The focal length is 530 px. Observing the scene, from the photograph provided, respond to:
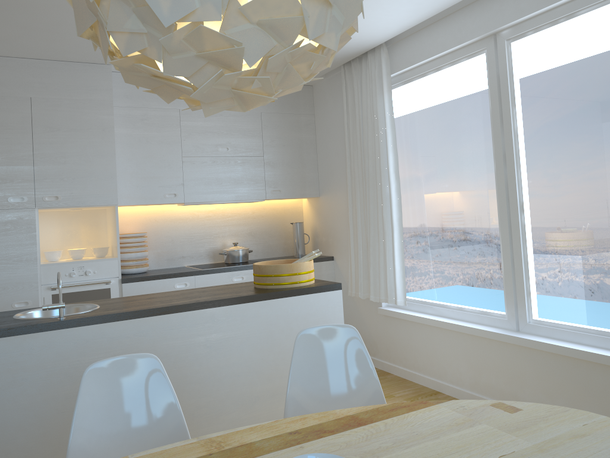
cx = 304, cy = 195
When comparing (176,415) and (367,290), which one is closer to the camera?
(176,415)

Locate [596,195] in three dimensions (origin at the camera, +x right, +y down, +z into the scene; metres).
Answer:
(1.60, 0.00, 2.89)

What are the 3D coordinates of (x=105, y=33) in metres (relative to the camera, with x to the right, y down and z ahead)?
(-0.36, -0.29, 0.96)

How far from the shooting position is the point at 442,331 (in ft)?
12.7

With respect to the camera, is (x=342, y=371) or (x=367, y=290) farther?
(x=367, y=290)

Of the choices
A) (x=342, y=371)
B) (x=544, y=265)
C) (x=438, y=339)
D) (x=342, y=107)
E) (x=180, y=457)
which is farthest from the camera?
(x=342, y=107)

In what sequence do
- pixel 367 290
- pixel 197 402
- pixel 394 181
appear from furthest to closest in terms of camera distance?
pixel 367 290 > pixel 394 181 > pixel 197 402

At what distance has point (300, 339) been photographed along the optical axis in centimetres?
217

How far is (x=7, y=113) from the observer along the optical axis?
396cm

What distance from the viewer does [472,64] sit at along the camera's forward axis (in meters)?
3.64

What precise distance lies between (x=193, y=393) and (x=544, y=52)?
276 centimetres

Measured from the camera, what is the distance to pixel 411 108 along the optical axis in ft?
13.9

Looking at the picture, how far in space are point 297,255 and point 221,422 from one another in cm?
276

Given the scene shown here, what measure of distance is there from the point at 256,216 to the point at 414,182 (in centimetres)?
189

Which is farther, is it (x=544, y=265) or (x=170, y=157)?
(x=170, y=157)

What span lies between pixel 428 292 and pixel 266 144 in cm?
211

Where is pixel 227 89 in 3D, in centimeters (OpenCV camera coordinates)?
(-15, -21, 103)

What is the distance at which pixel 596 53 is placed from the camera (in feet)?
9.38

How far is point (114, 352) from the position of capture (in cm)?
252

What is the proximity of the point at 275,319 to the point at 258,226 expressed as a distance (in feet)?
8.57

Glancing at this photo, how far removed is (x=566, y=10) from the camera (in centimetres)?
297

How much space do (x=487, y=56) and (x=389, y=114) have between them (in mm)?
980

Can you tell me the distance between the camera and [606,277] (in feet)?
9.36
